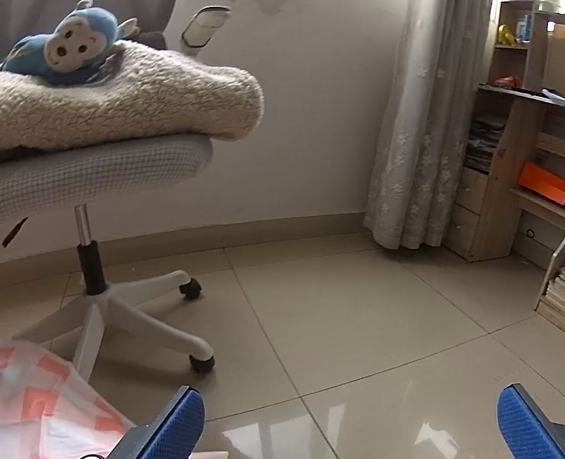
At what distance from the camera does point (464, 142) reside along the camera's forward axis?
122.9 cm

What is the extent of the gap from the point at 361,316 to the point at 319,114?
0.764 m

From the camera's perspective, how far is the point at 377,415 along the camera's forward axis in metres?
0.647

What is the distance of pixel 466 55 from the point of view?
1074 millimetres

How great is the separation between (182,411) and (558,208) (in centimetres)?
142.1

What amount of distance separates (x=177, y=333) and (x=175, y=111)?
1.498 ft

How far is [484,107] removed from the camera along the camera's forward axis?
1.267 metres

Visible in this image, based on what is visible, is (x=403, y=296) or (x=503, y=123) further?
(x=503, y=123)

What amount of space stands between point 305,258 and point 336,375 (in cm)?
58.0

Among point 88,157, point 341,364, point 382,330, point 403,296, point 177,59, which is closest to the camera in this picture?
point 88,157

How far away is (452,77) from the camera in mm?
1074

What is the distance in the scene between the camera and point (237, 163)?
128.9cm

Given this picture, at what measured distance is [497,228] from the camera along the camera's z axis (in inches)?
51.71

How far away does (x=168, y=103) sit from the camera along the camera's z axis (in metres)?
0.484

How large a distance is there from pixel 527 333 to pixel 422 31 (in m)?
1.037

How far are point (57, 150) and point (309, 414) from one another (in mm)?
653

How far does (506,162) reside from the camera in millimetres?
1195

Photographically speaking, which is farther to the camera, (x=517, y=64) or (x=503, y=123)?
(x=517, y=64)

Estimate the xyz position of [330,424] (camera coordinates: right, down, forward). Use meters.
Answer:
(0.084, 0.379, 0.632)

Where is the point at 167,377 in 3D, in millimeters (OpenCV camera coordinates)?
(-270, 317, 737)

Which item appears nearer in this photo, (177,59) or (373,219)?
(177,59)

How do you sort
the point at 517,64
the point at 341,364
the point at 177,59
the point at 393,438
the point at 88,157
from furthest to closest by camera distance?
the point at 517,64 → the point at 341,364 → the point at 393,438 → the point at 177,59 → the point at 88,157

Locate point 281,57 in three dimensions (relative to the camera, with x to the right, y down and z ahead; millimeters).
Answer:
(-30, -614, 1189)
